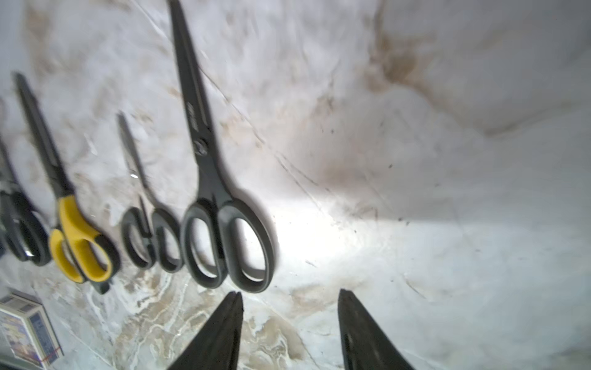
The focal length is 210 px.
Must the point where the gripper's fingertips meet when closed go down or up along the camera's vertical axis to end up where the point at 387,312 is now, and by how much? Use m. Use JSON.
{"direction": "down", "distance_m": 0.029}

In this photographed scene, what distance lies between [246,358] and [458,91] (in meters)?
0.242

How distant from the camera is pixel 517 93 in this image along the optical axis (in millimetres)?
90

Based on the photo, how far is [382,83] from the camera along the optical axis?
101mm

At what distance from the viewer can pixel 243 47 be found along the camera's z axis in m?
0.112

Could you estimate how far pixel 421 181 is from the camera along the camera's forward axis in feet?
0.360

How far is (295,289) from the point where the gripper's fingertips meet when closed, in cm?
6.1

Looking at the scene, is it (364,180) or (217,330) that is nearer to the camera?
(217,330)

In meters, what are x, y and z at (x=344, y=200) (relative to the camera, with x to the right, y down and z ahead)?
(0.032, 0.009, 0.123)

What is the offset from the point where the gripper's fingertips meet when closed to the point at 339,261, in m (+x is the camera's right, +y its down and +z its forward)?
(0.031, -0.003, 0.041)

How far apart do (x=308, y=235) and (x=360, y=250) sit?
0.034 meters

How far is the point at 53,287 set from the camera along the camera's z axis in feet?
0.789

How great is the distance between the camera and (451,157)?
0.103m

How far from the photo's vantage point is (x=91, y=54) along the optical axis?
137 millimetres

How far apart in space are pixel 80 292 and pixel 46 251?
0.181ft

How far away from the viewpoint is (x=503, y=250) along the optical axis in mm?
110

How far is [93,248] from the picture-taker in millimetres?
197

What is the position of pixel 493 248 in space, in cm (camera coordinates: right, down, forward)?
(10.9, 3.2, 11.1)

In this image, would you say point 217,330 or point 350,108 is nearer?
point 217,330

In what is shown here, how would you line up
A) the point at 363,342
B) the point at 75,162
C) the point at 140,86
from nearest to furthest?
the point at 363,342 < the point at 140,86 < the point at 75,162

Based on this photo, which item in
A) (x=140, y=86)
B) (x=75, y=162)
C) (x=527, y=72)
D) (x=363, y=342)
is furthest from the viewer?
(x=75, y=162)

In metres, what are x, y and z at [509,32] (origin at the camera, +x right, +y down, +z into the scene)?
(0.090, -0.058, 0.085)

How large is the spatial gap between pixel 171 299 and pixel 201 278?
60mm

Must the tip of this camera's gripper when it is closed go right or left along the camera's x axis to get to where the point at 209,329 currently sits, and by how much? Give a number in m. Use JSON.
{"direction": "left", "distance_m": 0.028}

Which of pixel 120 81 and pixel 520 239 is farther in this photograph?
pixel 120 81

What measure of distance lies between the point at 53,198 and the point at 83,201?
0.039 meters

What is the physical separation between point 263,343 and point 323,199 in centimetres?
13.6
